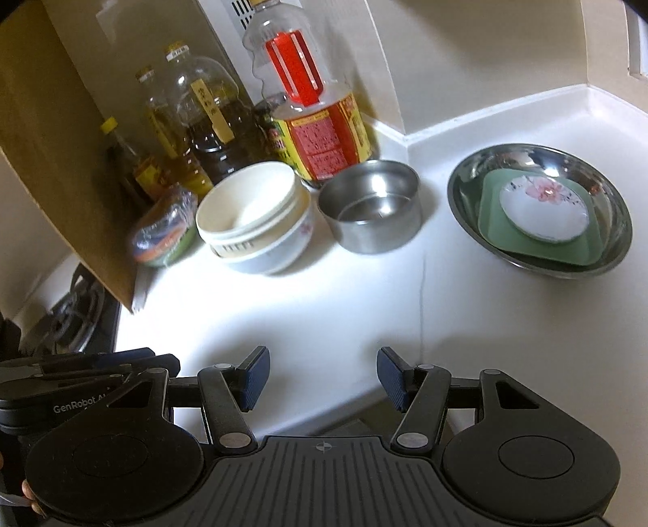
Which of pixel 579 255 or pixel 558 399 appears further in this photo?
pixel 579 255

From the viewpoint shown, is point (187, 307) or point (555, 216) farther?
point (187, 307)

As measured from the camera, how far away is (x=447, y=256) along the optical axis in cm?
28.1

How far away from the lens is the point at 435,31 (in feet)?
0.794

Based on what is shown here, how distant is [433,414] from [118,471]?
0.072 m

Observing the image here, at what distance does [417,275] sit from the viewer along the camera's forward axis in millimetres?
281

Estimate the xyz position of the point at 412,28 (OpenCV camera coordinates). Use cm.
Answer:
(10.0, -27.8, 23.7)

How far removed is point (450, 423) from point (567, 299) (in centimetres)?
15.5

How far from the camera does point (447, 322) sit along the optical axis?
0.788 ft

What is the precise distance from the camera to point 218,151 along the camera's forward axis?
1.285 feet

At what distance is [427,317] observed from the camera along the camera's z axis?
25.0cm

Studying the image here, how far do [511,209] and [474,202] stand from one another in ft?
0.139

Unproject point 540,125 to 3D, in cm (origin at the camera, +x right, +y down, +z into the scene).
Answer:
(35.9, -25.7, 35.5)

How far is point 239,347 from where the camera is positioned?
0.300 m

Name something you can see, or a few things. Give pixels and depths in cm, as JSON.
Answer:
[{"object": "white counter", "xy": [324, 308], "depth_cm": 29.4}]

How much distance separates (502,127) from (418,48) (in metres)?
0.180

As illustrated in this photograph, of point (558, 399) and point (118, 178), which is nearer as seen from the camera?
point (558, 399)

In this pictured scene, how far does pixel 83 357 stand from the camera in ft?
0.554
